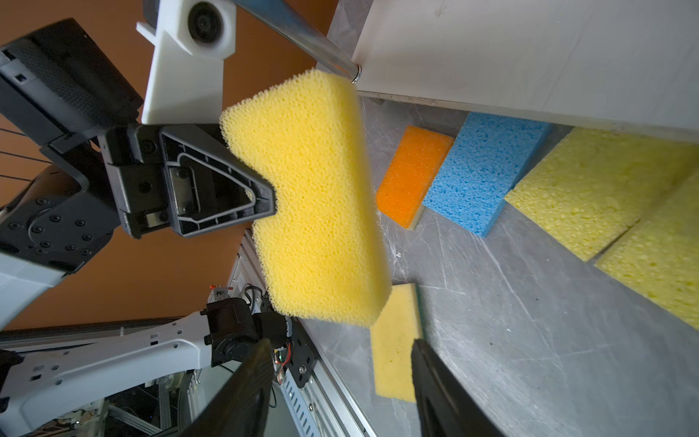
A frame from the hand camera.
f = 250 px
### Rotate the picture so its right edge becomes the top. Is the pale yellow sponge at 292,131 now below or above the thick yellow sponge at 397,328?
below

### Which fits the blank to make this true, closer to or farther from: 'the pale yellow sponge at 292,131 is ___ the camera than the orange sponge at 423,148'?
closer to

### If a scanner moves across this frame right to left, which of the pale yellow sponge at 292,131 or the thick yellow sponge at 397,328 gets scanned earlier?
the thick yellow sponge

